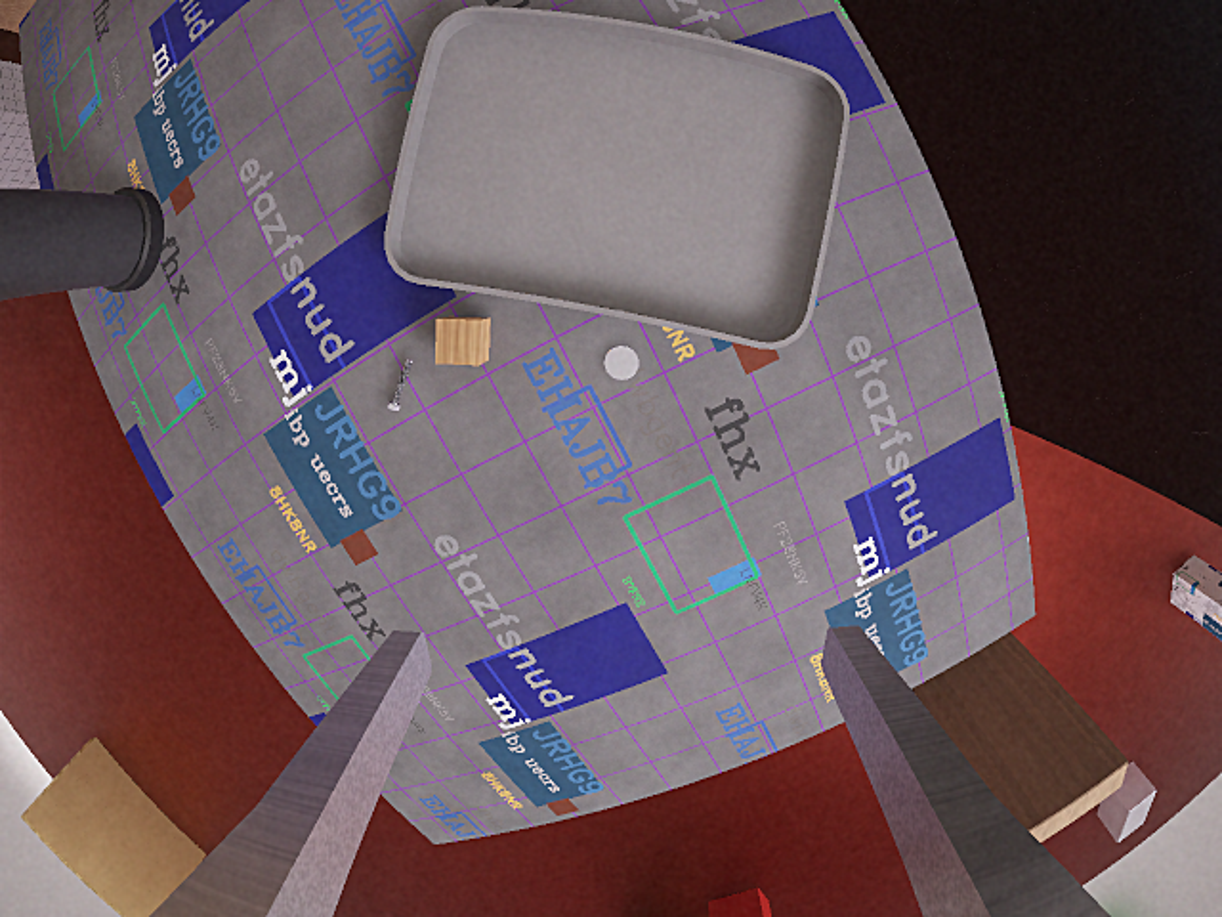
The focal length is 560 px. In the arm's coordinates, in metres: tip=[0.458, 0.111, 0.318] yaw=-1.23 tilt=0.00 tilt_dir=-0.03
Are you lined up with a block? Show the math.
Block: at (463, 341)
Going straight down, the gripper lands at: (622, 404)
Offset right in the picture ≈ -0.097 m
Offset up in the picture ≈ 0.048 m
Picture right, in the arm's axes = (cos(yaw), sin(yaw)) = (cos(-1.23), sin(-1.23)) = (0.334, -0.942)
Picture up, in the arm's axes = (-sin(yaw), cos(yaw)) = (0.942, 0.334)
Move = offset right * picture right + offset up * picture up = -0.097 * (0.334, -0.942) + 0.048 * (0.942, 0.334) = (0.013, 0.107) m
Goal = tip + move = (0.458, 0.111) + (0.013, 0.107) = (0.471, 0.218) m
Length of the move = sqrt(0.013^2 + 0.107^2) = 0.108 m
Lined up (within 0.02 m)? 0.108 >= 0.02, so no
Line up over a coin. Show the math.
Coin: at (621, 362)
Going straight down, the gripper lands at: (622, 404)
Offset right in the picture ≈ 0.000 m
Offset up in the picture ≈ 0.029 m
Picture right, in the arm's axes = (cos(yaw), sin(yaw)) = (cos(-1.23), sin(-1.23)) = (0.334, -0.942)
Picture up, in the arm's axes = (-sin(yaw), cos(yaw)) = (0.942, 0.334)
Move = offset right * picture right + offset up * picture up = 0.000 * (0.334, -0.942) + 0.029 * (0.942, 0.334) = (0.027, 0.010) m
Goal = tip + move = (0.458, 0.111) + (0.027, 0.010) = (0.485, 0.121) m
Length of the move = sqrt(0.027^2 + 0.010^2) = 0.029 m
Lined up already (within 0.02 m)? 0.029 >= 0.02, so no
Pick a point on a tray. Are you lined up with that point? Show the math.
Tray: at (619, 172)
Going straight down, the gripper lands at: (622, 404)
Offset right in the picture ≈ 0.001 m
Offset up in the picture ≈ 0.151 m
Picture right, in the arm's axes = (cos(yaw), sin(yaw)) = (cos(-1.23), sin(-1.23)) = (0.334, -0.942)
Picture up, in the arm's axes = (-sin(yaw), cos(yaw)) = (0.942, 0.334)
Move = offset right * picture right + offset up * picture up = 0.001 * (0.334, -0.942) + 0.151 * (0.942, 0.334) = (0.143, 0.049) m
Goal = tip + move = (0.458, 0.111) + (0.143, 0.049) = (0.601, 0.160) m
Length of the move = sqrt(0.143^2 + 0.049^2) = 0.151 m
Lined up (within 0.02 m)? 0.151 >= 0.02, so no
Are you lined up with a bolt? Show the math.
Bolt: at (400, 386)
Going straight down, the gripper lands at: (622, 404)
Offset right in the picture ≈ -0.151 m
Offset up in the picture ≈ 0.018 m
Picture right, in the arm's axes = (cos(yaw), sin(yaw)) = (cos(-1.23), sin(-1.23)) = (0.334, -0.942)
Picture up, in the arm's axes = (-sin(yaw), cos(yaw)) = (0.942, 0.334)
Move = offset right * picture right + offset up * picture up = -0.151 * (0.334, -0.942) + 0.018 * (0.942, 0.334) = (-0.033, 0.148) m
Goal = tip + move = (0.458, 0.111) + (-0.033, 0.148) = (0.425, 0.259) m
Length of the move = sqrt((-0.033)^2 + 0.148^2) = 0.152 m
Lined up (within 0.02 m)? 0.152 >= 0.02, so no
